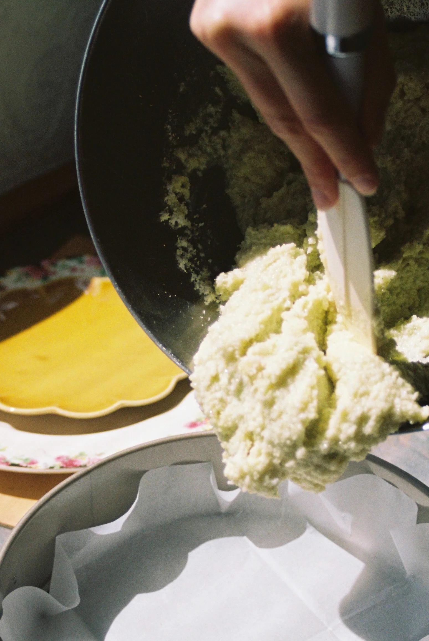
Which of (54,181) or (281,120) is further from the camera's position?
(54,181)

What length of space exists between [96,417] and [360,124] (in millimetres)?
450

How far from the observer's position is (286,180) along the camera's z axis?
564mm

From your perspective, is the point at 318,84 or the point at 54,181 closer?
the point at 318,84

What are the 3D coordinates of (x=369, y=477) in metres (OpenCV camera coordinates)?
(0.11, 0.12, 0.59)

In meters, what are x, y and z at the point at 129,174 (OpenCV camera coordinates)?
(-0.06, -0.09, 0.54)

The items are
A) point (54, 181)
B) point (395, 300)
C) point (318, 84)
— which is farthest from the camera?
point (54, 181)

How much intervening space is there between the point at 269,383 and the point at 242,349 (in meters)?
0.03

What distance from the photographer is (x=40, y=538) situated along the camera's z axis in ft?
1.85

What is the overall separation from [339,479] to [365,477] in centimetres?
2

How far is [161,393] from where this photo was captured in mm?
780

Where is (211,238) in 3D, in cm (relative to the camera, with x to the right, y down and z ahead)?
(0, -6, 57)

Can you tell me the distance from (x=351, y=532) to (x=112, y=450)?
24cm

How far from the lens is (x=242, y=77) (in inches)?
15.5

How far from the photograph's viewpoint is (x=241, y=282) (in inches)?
21.2

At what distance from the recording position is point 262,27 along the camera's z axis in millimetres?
363

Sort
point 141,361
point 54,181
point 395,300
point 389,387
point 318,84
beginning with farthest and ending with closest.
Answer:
point 54,181 > point 141,361 > point 395,300 > point 389,387 > point 318,84

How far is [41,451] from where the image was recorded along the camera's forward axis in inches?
28.7

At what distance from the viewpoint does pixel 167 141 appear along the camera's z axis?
0.55 m

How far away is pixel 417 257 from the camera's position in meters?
0.53

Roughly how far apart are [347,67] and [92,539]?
1.26ft

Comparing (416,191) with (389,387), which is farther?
(416,191)

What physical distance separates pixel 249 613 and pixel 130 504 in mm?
128
